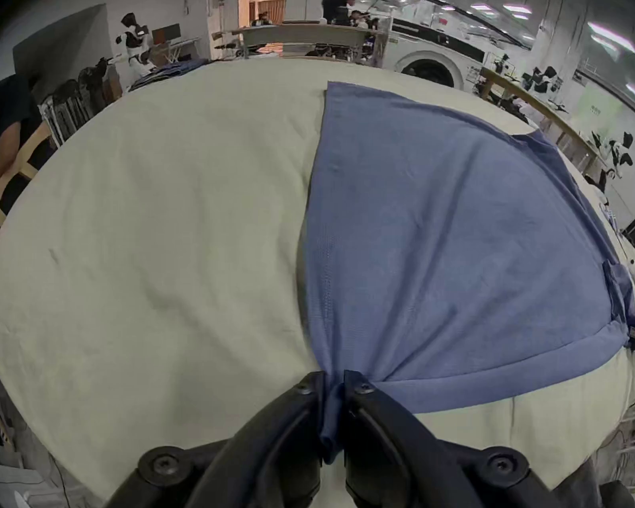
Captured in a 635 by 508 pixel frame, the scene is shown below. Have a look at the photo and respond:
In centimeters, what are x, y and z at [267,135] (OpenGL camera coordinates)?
(-5.8, 13.6, -23.5)

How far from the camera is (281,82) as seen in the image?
38.0cm

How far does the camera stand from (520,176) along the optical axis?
265 mm

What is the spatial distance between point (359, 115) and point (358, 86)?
0.107m

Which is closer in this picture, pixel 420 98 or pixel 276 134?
pixel 276 134

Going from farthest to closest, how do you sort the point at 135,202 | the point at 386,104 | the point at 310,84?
the point at 310,84
the point at 386,104
the point at 135,202

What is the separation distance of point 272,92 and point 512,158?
1.463 feet

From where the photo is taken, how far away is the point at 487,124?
1.059 feet

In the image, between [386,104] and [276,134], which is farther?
[386,104]

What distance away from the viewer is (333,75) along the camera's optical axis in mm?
468

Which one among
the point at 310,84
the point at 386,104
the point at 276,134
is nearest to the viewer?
the point at 276,134

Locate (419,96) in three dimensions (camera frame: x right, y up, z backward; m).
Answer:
(0.242, 0.393, -0.437)

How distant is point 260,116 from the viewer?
266mm

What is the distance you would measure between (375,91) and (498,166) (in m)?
0.239

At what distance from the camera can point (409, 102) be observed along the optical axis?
1.040ft

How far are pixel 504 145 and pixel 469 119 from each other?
0.275ft

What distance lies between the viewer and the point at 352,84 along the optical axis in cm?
32.5

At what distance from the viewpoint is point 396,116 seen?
28.7cm

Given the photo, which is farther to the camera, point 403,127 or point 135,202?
point 403,127

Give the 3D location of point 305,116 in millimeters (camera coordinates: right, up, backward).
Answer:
(-18, 187, -272)

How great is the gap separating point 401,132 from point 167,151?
0.297 m

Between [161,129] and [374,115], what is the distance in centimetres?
31.2

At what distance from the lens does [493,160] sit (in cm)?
27.1
